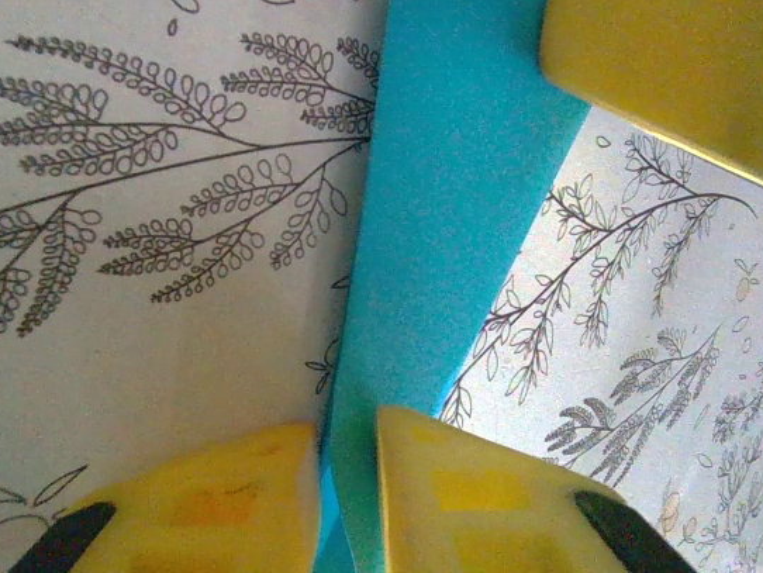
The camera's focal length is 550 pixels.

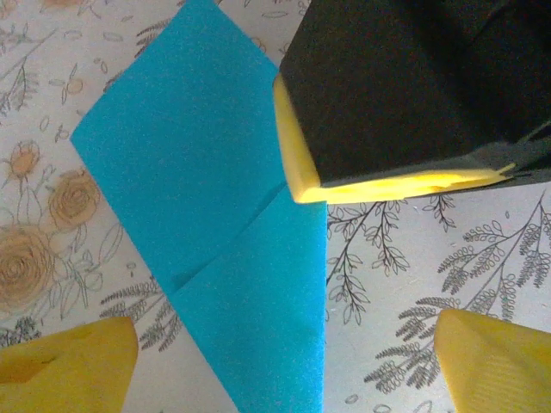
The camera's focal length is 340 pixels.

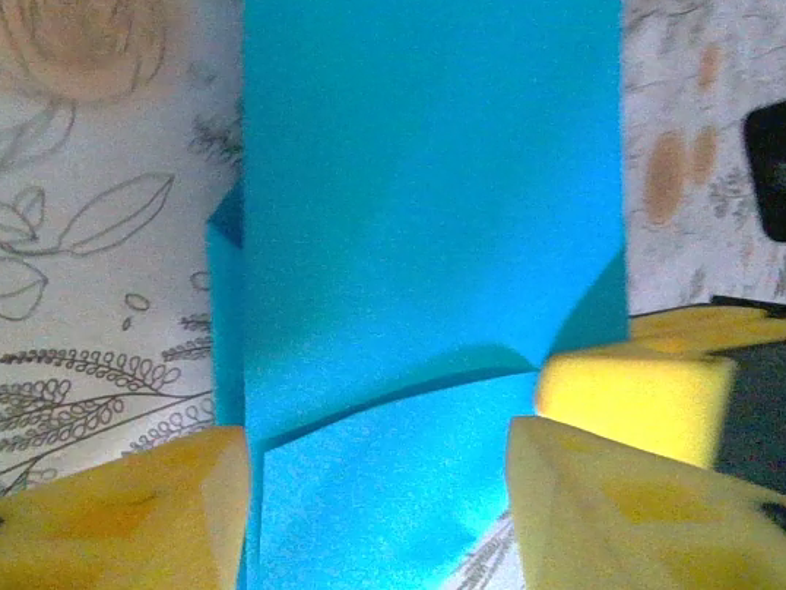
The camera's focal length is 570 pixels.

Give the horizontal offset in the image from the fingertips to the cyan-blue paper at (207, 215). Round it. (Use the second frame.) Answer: 0.03m left
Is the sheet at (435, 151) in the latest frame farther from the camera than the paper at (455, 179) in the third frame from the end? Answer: yes
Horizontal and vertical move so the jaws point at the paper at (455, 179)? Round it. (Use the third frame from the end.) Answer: 0.02m right, then 0.04m up
